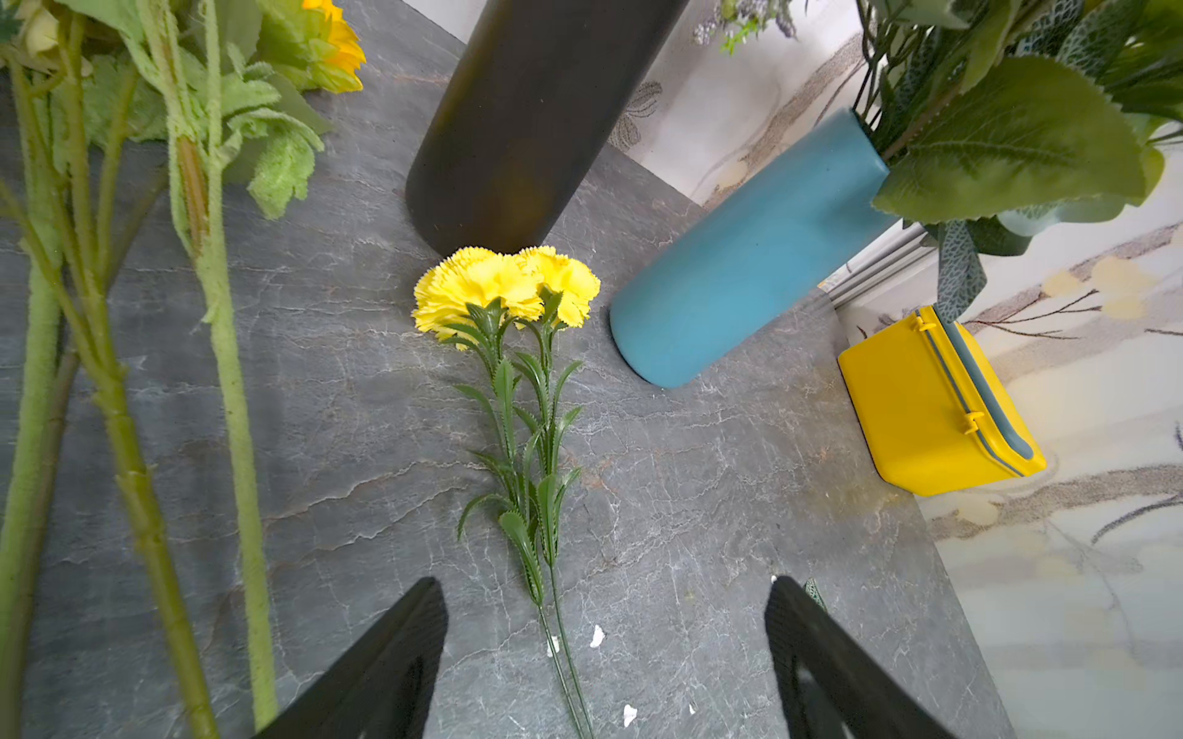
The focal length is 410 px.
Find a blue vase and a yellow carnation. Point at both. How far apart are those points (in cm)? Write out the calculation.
Blue vase: at (798, 219), depth ≈ 24.3 cm
Yellow carnation: at (564, 273), depth ≈ 24.1 cm
Difference in the image plane ≈ 14.0 cm
Depth difference = 24.3 - 24.1 = 0.2 cm
Total distance = √(difference in the image plane² + depth difference²) = √(14.0² + 0.2²) = 14.0 cm
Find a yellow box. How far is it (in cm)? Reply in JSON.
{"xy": [946, 435], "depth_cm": 52.1}
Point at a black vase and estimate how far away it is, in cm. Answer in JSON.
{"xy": [556, 60], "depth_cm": 19.2}
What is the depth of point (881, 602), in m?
0.439
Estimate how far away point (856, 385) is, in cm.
63.2
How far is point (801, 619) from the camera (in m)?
0.079
